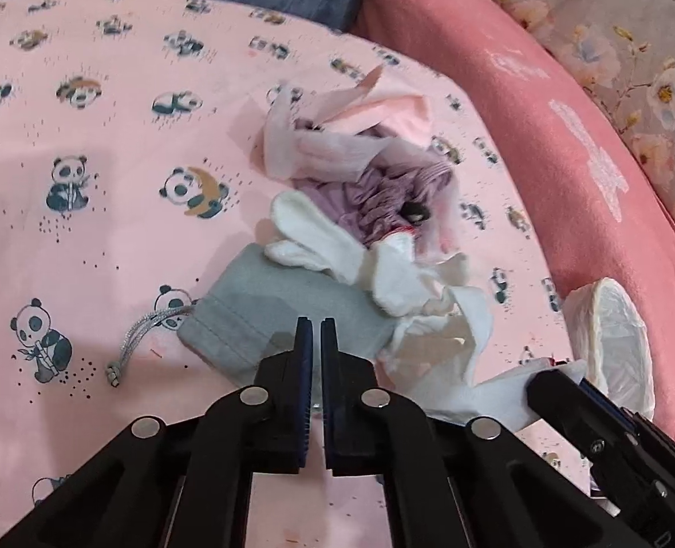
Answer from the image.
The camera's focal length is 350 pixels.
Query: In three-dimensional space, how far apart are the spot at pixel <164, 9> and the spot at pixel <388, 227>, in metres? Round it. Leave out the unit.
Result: 0.27
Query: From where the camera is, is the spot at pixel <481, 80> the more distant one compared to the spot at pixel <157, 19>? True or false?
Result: true
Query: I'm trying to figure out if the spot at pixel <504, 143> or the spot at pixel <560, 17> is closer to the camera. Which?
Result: spot at pixel <504, 143>
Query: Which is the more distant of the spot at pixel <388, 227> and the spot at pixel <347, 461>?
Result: spot at pixel <388, 227>
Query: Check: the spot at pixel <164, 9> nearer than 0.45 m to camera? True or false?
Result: true
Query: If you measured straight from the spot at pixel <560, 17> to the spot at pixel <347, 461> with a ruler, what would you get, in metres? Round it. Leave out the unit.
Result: 1.22
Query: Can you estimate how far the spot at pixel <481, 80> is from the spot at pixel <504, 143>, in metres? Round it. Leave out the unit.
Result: 0.10
